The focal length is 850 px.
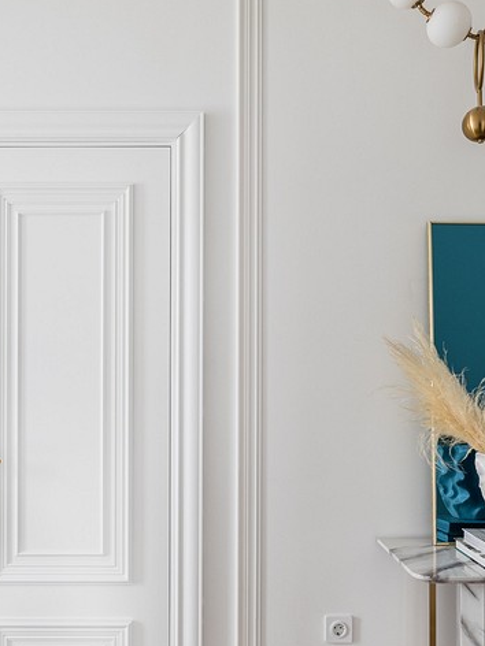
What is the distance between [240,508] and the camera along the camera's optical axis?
2622 mm

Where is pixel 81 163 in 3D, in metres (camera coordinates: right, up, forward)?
(-0.50, 0.50, 2.66)

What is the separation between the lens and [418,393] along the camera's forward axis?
2.44 m

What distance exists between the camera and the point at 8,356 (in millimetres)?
2658

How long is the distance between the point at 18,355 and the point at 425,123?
1.47m

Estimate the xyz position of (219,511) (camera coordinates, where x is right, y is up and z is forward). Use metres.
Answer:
(-0.07, -0.59, 2.63)

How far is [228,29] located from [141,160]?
489 millimetres

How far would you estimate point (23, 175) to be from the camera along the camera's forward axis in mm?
2662

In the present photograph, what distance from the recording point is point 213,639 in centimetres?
262

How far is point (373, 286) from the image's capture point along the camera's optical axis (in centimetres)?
267

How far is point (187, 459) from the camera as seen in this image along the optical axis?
8.56 feet

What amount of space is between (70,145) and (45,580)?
1.37 metres

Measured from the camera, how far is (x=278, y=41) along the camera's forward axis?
268cm

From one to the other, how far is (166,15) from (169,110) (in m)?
0.30

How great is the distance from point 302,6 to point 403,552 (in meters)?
1.69

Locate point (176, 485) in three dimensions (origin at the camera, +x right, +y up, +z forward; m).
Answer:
(-0.21, -0.51, 2.62)

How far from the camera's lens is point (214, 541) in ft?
8.61

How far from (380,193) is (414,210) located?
119mm
